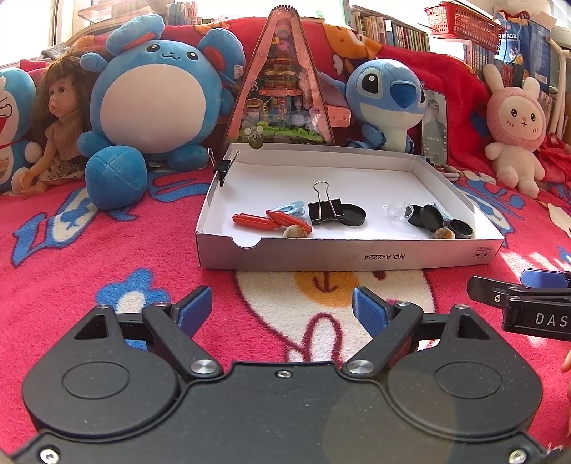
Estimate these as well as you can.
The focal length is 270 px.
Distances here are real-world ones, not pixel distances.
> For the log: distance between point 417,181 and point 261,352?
around 0.353 metres
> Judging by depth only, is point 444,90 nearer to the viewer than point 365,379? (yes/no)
no
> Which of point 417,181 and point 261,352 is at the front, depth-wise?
point 261,352
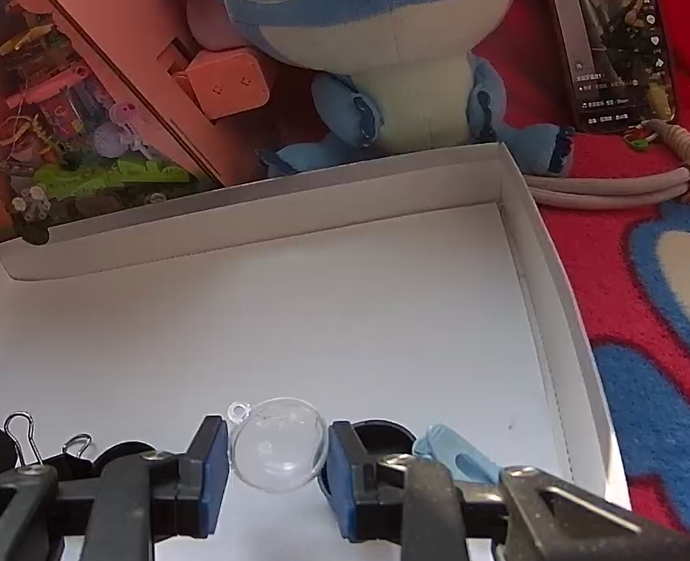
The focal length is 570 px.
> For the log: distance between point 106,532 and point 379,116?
around 0.236 metres
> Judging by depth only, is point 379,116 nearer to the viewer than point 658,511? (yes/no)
no
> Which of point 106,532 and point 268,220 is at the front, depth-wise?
point 106,532
